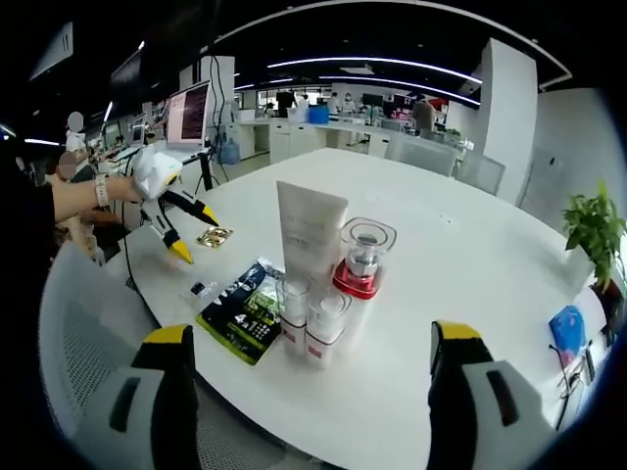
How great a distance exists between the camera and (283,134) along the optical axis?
110.14 inches

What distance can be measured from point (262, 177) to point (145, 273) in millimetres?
514

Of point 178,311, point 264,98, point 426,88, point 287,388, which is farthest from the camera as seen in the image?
point 264,98

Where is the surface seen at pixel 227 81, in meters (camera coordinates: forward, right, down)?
(3.155, -1.747, -3.193)

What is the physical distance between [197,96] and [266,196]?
440mm

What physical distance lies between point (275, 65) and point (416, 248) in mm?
5872

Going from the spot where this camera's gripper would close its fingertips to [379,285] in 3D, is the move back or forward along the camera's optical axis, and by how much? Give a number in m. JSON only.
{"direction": "forward", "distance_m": 0.027}

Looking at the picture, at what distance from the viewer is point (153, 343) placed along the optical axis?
2.63 inches

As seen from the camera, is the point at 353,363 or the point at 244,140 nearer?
the point at 353,363

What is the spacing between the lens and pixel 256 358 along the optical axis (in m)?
0.207

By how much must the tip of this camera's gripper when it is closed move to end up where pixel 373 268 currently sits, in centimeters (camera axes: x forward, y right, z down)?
(2.0, 3.5, -3.0)

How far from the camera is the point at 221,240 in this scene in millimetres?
398

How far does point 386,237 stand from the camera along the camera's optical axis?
0.137 meters

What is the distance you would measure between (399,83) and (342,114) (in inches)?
72.00

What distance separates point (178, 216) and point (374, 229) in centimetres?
52.5

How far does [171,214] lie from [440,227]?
0.728 metres

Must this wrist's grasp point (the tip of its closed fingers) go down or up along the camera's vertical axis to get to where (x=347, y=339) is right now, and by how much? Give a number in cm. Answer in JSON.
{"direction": "down", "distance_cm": 5.4}

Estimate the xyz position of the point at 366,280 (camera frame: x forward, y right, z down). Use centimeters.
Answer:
(15.0, 4.2, 3.4)

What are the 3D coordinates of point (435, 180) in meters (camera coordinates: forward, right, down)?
(0.803, 0.567, -0.250)

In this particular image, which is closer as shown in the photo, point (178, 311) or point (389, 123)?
point (178, 311)

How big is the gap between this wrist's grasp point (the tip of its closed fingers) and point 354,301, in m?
0.035

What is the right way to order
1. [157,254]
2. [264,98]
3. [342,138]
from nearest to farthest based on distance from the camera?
[157,254] < [342,138] < [264,98]

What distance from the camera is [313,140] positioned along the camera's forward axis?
262.7 cm

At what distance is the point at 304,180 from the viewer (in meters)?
0.684

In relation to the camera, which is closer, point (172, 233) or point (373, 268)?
point (373, 268)

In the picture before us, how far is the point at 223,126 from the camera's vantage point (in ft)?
10.689

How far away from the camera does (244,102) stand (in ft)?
15.457
